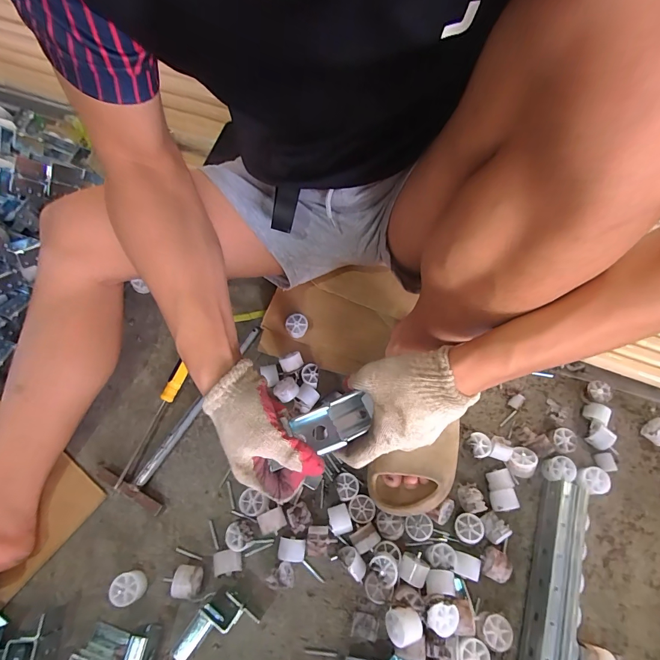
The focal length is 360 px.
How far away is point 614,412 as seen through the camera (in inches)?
21.38

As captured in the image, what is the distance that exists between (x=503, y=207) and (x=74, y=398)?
21.31 inches

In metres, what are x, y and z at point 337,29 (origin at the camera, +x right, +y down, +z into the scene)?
(0.004, -0.178, 0.229)

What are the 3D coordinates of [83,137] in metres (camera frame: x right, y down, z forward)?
(-0.464, -0.357, 0.701)

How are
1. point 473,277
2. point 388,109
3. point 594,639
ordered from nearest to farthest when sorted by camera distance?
point 473,277
point 388,109
point 594,639

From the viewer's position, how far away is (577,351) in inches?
10.87

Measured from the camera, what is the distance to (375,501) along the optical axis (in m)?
0.45

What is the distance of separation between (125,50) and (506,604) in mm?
671

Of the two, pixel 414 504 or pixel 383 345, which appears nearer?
pixel 414 504

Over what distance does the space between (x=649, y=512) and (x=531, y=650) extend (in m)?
0.26

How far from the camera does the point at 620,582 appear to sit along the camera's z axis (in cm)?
43.9

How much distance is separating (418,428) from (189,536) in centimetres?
35.4

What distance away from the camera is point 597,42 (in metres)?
0.16

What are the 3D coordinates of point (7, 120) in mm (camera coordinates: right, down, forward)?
(-535, -343, 619)

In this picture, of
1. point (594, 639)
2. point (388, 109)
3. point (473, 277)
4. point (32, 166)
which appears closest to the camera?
point (473, 277)

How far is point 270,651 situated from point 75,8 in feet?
2.02

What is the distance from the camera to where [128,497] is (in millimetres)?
470

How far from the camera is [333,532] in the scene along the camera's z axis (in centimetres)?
43.9

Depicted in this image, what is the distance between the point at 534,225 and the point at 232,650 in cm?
53.8

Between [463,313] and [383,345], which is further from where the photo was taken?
[383,345]

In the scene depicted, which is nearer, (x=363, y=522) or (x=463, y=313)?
(x=463, y=313)

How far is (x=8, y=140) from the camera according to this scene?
22.57 inches

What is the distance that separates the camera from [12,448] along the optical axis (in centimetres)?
43.9
